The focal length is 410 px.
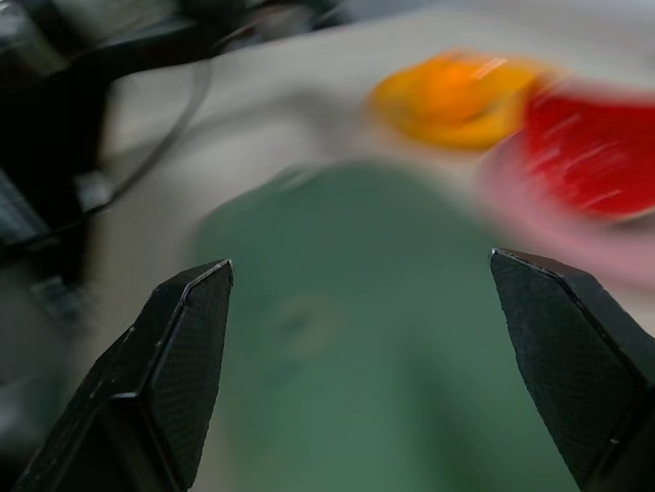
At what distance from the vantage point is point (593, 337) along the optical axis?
2.51 inches

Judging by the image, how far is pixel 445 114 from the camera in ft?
1.313

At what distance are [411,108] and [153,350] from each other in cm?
42.3

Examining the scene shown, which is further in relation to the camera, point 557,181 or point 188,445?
point 557,181

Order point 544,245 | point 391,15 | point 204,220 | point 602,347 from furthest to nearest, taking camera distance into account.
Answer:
point 391,15 > point 204,220 > point 544,245 > point 602,347

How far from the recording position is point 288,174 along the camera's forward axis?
1.200 feet

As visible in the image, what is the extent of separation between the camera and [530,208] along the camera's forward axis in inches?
11.53

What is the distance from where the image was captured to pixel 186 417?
0.068 meters

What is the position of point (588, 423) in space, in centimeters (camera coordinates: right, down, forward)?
(4.3, 2.9, 6.5)

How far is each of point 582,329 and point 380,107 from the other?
15.95 inches

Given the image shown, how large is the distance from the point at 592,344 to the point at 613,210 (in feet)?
0.845

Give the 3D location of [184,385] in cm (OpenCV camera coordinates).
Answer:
(-2.3, 2.4, 6.8)

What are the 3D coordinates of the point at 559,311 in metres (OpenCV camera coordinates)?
(0.042, 0.012, 0.073)

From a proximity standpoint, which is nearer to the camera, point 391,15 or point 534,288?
point 534,288

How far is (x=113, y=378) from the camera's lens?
58 millimetres

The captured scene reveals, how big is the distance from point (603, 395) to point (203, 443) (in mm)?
69

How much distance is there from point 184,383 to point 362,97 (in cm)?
46.2

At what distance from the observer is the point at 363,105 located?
0.465 m

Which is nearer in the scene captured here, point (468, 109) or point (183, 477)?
point (183, 477)

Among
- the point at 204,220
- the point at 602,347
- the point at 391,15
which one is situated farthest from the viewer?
the point at 391,15

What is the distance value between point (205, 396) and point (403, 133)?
0.362 meters

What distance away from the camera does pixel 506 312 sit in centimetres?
9.5

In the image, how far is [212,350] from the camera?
84mm
